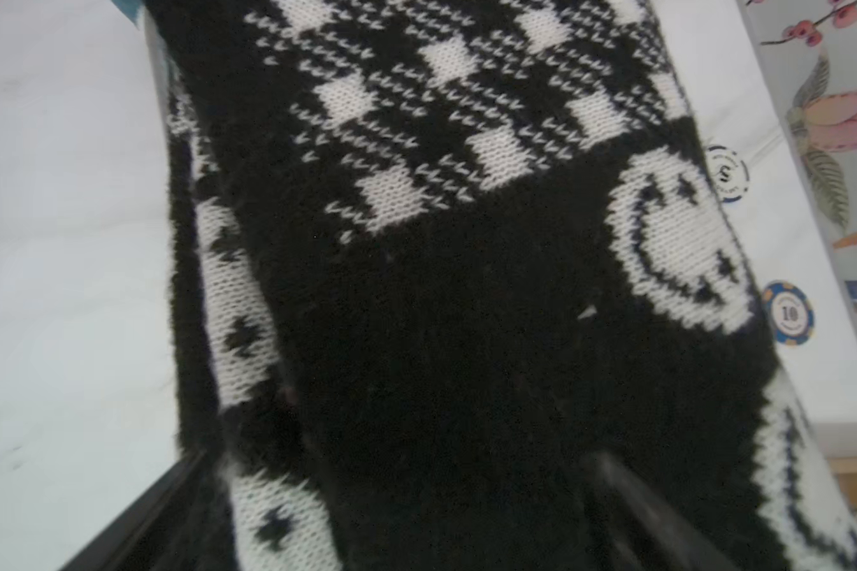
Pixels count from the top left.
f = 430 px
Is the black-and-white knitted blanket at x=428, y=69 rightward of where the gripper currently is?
yep
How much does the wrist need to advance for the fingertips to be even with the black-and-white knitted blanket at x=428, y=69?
around 10.0 centimeters
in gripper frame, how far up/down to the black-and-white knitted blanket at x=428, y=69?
up by 7.0 centimeters
